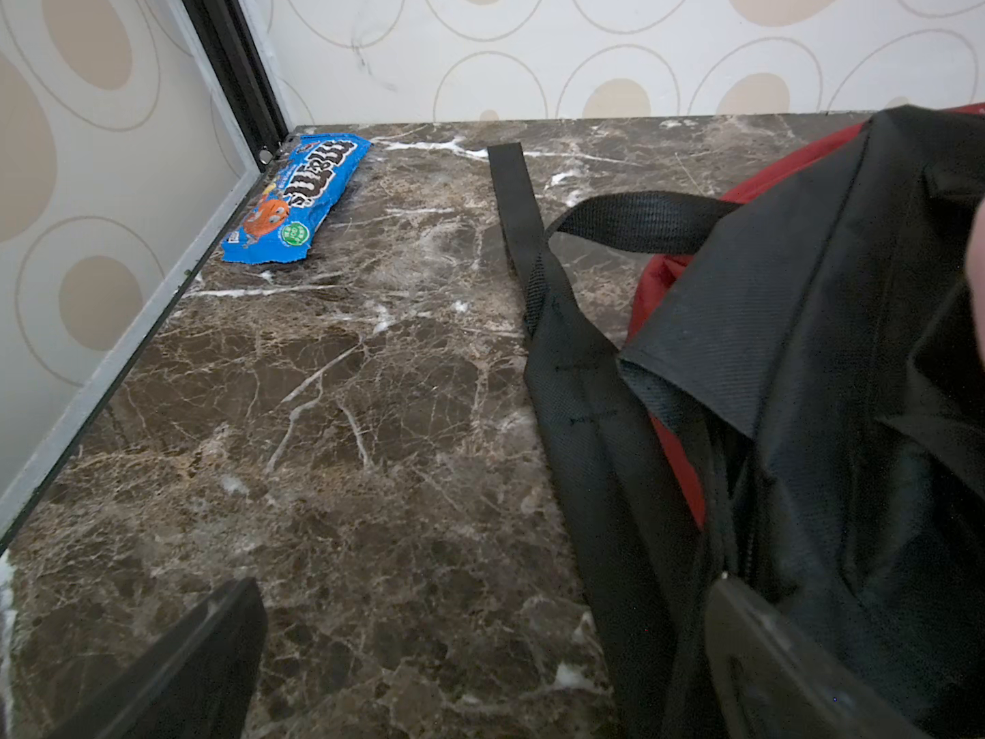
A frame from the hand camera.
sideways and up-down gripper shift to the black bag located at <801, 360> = 9.8 centimetres to the right / 2.0 centimetres up
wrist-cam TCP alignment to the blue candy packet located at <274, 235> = 12.7 centimetres to the left / 1.5 centimetres up
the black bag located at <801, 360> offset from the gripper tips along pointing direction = 6.0 centimetres
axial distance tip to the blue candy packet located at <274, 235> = 21.6 centimetres
